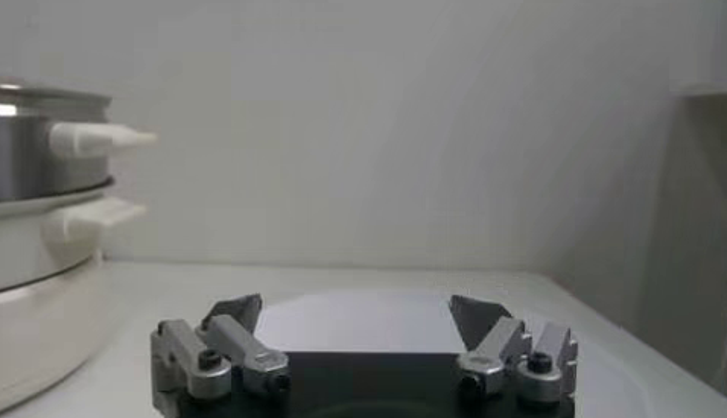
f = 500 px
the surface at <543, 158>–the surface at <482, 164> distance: 91 millimeters
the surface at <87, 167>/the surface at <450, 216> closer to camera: the surface at <87, 167>
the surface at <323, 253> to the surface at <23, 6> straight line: 534 millimeters
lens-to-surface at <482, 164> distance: 734 millimeters
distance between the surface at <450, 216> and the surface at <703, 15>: 463 millimeters
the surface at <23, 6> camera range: 634 millimeters
